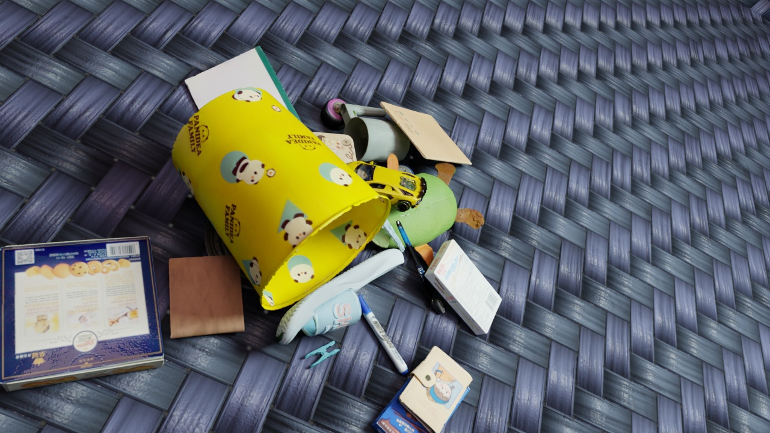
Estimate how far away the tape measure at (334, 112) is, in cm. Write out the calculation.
Endpoints: (333, 98), (333, 130)
Actual span: about 6.1 cm
Apparent span = 130 - 98 = 32 px
Focal length: about 550 px
Depth = focal length * actual span / apparent span = 550 * 6.1 / 32 = 104.8 cm
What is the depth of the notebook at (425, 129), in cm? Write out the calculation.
Endpoints: (380, 102), (471, 164)
Actual span: about 21.8 cm
Apparent span = sqrt((471 - 380)^2 + (164 - 102)^2) = 110 px
Depth = focal length * actual span / apparent span = 550 * 21.8 / 110 = 109.0 cm
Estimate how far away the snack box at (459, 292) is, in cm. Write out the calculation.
Endpoints: (436, 253), (492, 322)
Actual span: about 15.5 cm
Apparent span = sqrt((492 - 436)^2 + (322 - 253)^2) = 89 px
Depth = focal length * actual span / apparent span = 550 * 15.5 / 89 = 95.8 cm
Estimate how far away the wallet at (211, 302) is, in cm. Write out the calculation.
Endpoints: (206, 256), (206, 335)
Actual span: about 11.4 cm
Apparent span = 335 - 256 = 79 px
Depth = focal length * actual span / apparent span = 550 * 11.4 / 79 = 79.4 cm
